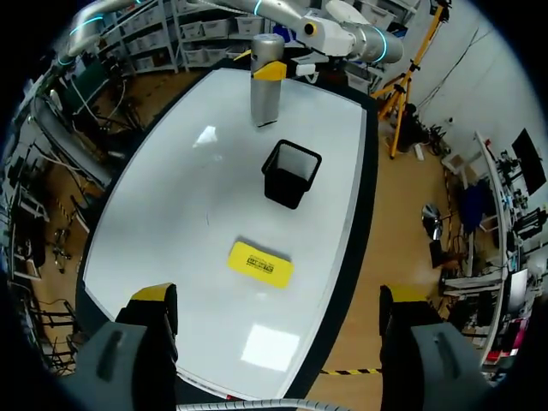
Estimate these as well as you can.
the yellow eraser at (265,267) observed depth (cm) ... 29.3
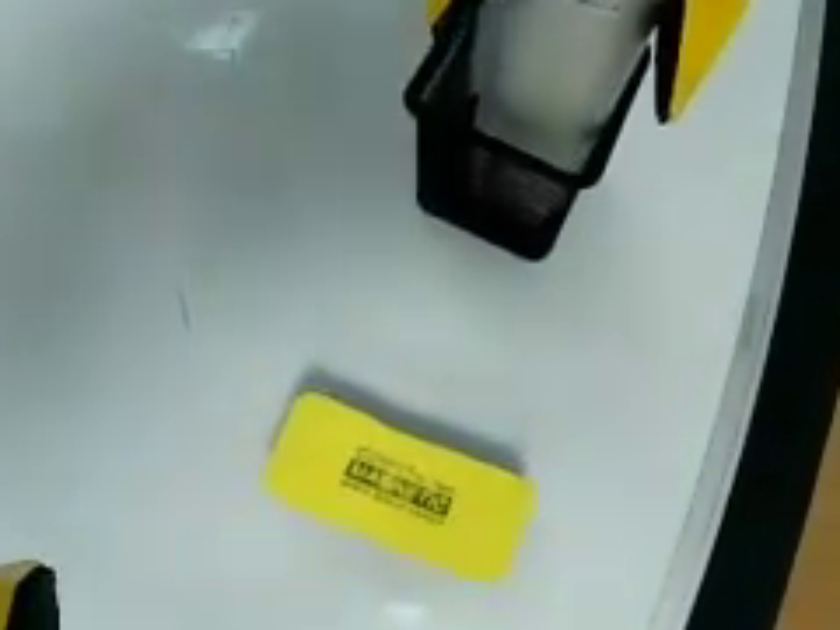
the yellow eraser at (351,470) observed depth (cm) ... 29.6
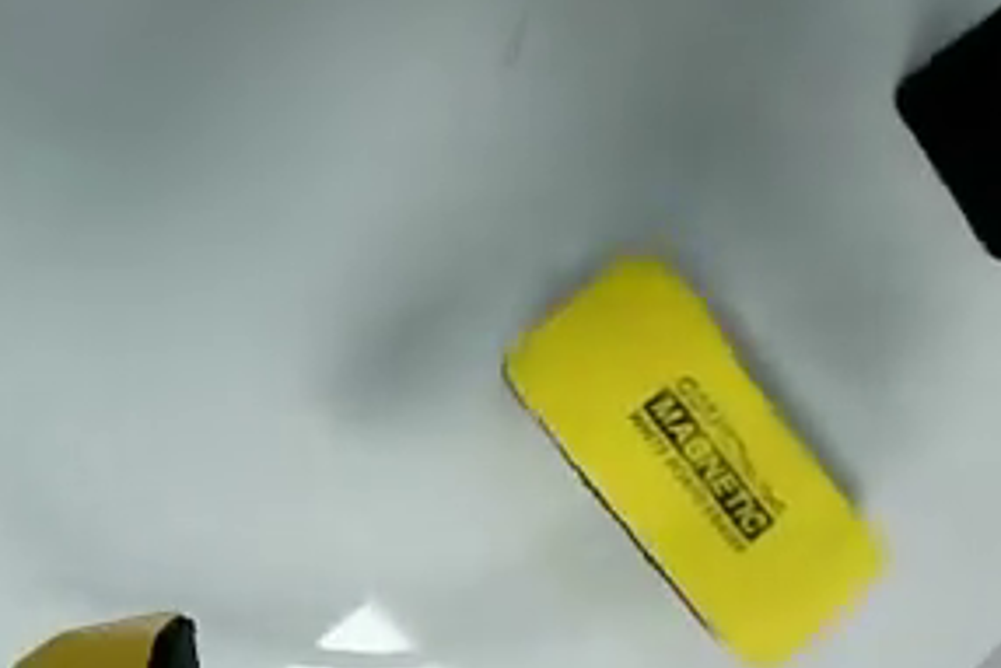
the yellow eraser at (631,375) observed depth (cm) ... 18.1
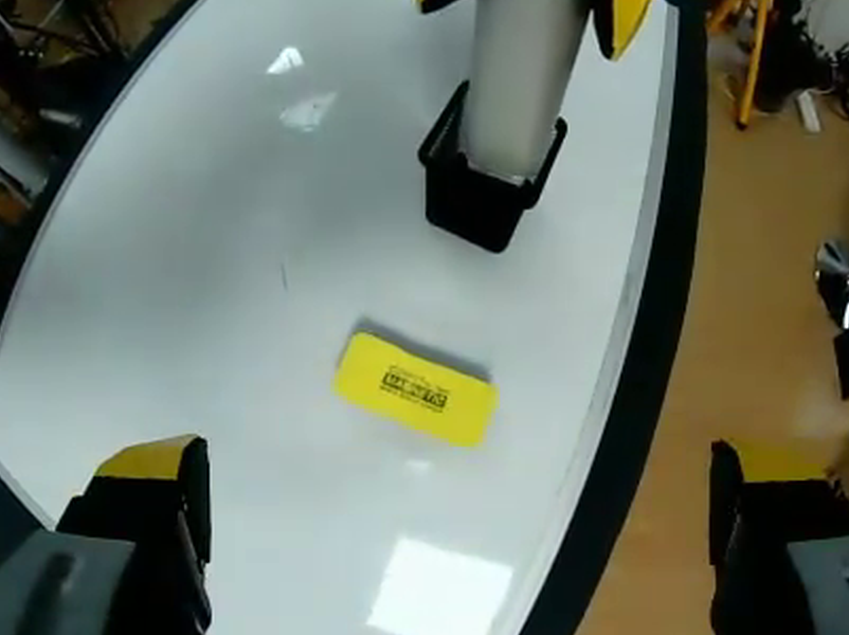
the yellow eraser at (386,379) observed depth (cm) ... 29.6
